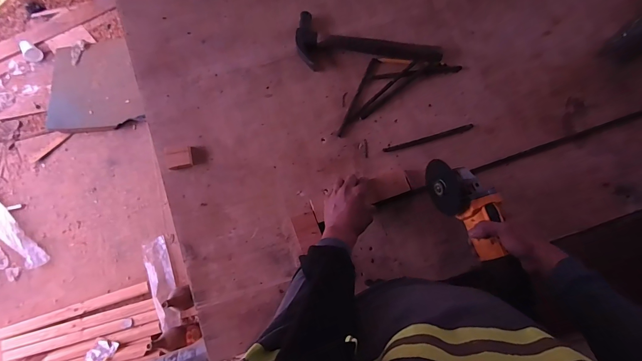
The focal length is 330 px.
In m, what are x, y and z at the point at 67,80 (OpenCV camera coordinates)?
(-1.167, -0.462, 1.524)

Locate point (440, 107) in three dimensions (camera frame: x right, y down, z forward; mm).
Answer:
(260, -158, 718)

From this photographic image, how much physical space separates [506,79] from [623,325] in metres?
0.521

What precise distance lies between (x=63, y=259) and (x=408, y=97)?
1.577 m

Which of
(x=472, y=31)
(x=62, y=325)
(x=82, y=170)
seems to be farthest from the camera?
(x=82, y=170)

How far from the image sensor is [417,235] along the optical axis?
0.692 metres

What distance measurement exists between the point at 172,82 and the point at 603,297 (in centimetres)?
83.9

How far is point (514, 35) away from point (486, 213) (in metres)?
0.449

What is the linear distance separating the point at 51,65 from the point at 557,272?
2.152 metres

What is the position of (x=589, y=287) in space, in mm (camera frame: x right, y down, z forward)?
(354, 141, 437)

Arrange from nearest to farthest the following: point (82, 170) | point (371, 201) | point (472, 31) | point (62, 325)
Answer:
point (371, 201) < point (472, 31) < point (62, 325) < point (82, 170)

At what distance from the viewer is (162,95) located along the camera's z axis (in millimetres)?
727

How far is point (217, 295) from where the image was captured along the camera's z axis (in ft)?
2.159

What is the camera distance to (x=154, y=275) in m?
1.373

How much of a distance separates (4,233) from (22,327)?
41.6 cm

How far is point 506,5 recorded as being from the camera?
76.1 centimetres

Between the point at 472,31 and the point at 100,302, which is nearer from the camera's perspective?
the point at 472,31

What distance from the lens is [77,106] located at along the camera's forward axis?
1511 millimetres

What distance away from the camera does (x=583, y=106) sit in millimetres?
719

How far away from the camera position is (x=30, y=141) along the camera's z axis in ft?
5.067

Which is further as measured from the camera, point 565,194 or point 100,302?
point 100,302

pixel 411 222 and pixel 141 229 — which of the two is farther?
pixel 141 229

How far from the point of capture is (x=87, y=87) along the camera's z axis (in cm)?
150.3
